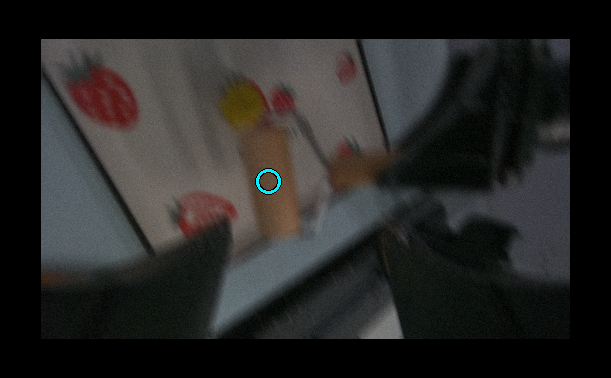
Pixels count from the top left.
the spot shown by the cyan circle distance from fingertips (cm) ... 7.7
